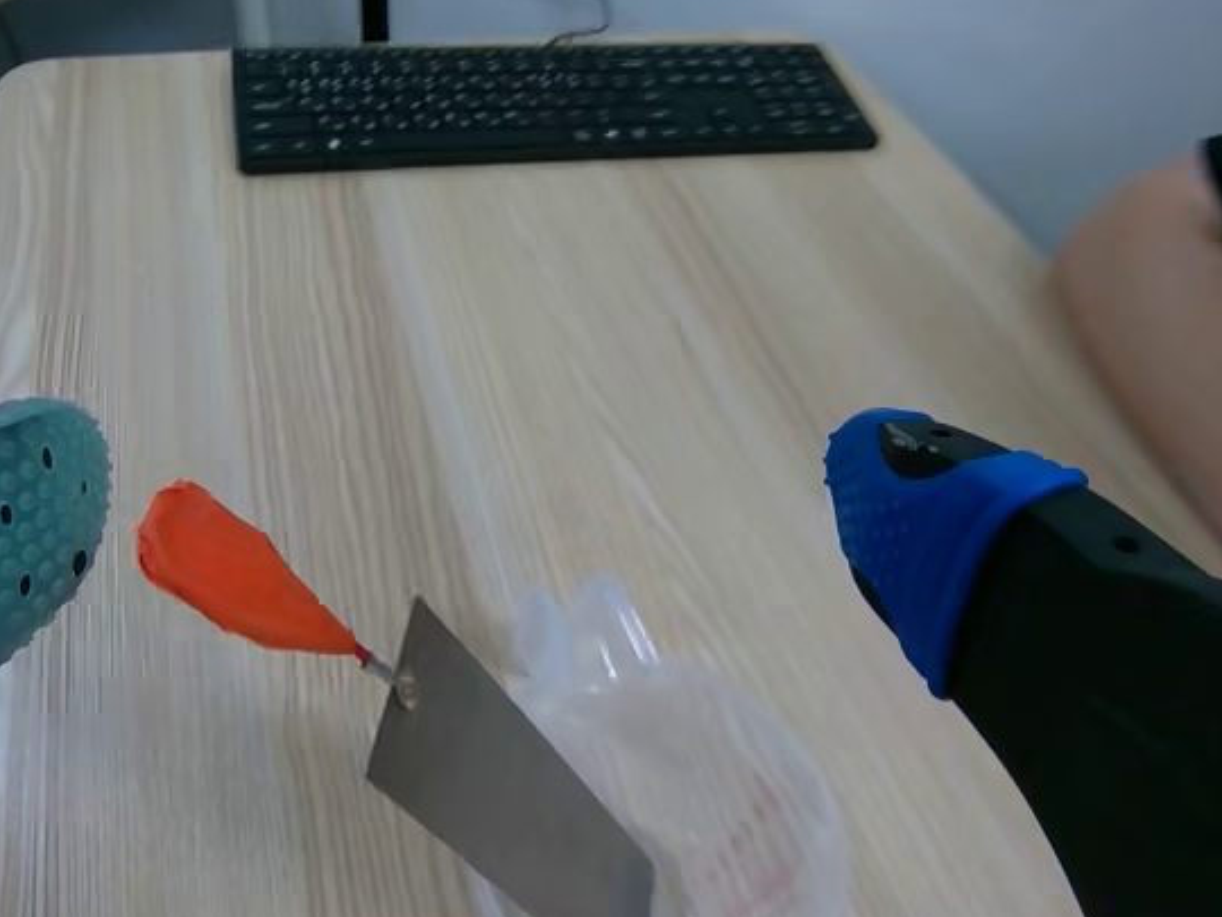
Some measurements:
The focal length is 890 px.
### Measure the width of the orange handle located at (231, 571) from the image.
16 millimetres.

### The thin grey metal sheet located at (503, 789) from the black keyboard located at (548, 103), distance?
455 millimetres.

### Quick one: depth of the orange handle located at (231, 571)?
157 millimetres.

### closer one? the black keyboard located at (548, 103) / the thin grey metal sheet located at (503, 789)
The thin grey metal sheet.

